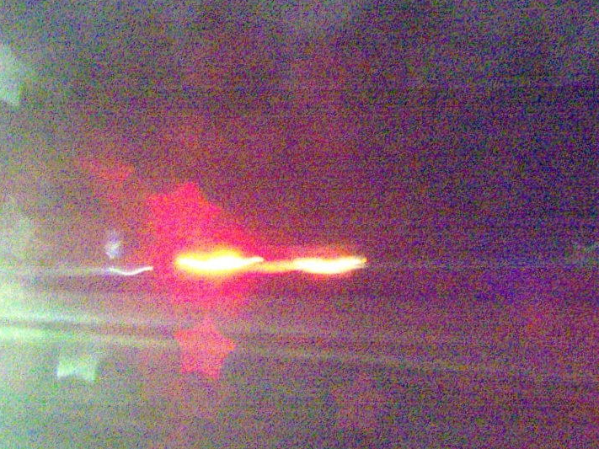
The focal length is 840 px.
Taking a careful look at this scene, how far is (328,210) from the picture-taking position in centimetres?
5115

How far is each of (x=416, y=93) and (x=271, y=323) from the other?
4621cm

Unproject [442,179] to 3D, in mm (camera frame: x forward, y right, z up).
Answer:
(48485, 8039, 2434)

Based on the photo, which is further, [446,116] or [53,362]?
[446,116]

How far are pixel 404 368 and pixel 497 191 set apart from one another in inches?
1333

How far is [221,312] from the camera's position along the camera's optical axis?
14.3 meters

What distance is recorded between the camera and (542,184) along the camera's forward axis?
4254 cm

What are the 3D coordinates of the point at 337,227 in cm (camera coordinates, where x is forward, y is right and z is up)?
(4851, 208, -23)

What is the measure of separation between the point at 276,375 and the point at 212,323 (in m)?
3.15

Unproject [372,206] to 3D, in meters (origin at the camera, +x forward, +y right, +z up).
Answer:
(48.30, 4.10, 0.93)

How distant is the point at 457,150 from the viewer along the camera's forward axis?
160 feet

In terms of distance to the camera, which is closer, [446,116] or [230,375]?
[230,375]

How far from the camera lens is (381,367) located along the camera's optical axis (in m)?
12.0

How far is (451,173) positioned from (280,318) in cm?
3605

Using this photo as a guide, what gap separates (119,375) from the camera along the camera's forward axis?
11.4m

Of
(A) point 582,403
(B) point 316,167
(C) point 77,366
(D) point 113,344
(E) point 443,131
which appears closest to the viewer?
(A) point 582,403

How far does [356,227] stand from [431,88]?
1491cm

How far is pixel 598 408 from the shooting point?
354 inches

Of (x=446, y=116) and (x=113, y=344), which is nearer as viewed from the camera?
(x=113, y=344)

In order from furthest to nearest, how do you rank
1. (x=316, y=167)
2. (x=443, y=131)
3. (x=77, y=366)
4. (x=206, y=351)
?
(x=316, y=167) → (x=443, y=131) → (x=206, y=351) → (x=77, y=366)

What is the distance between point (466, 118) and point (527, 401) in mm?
51604

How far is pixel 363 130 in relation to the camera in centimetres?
6490

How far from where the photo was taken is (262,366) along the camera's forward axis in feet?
39.6
